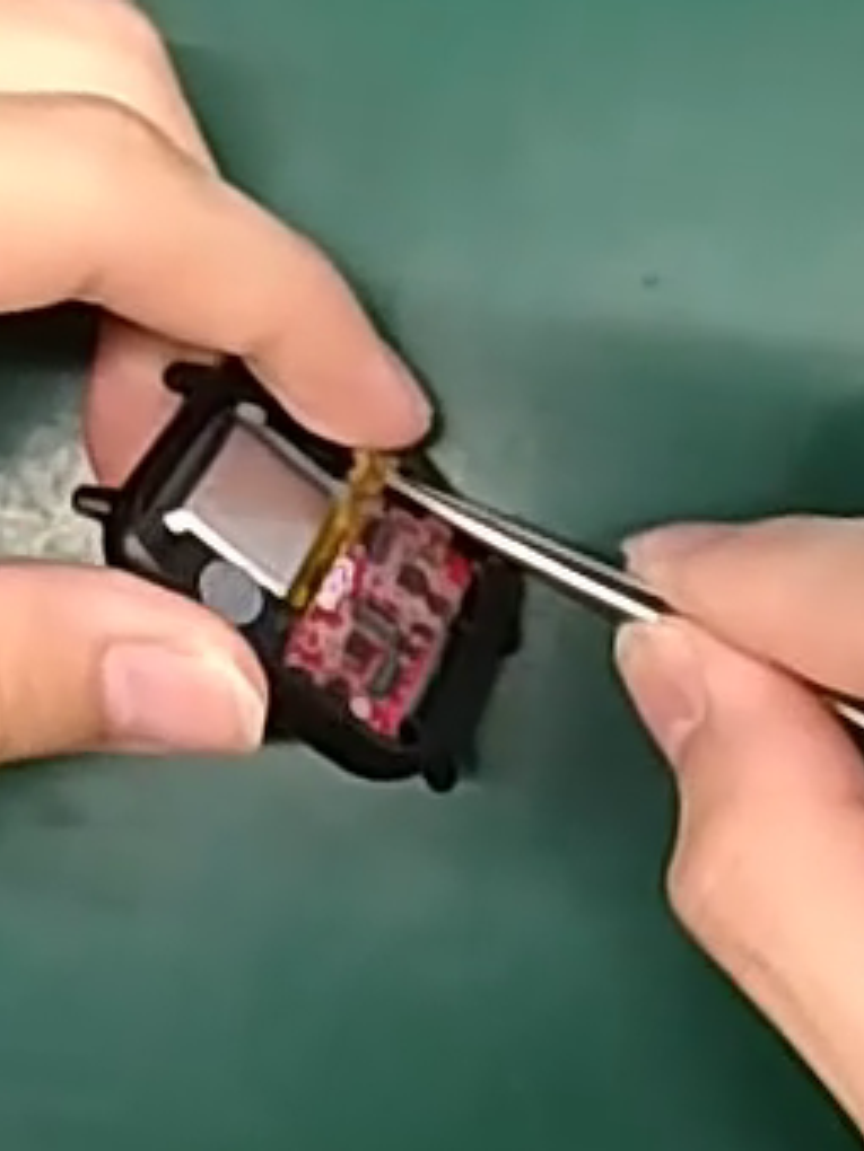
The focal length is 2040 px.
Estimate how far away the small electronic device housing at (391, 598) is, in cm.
22.4
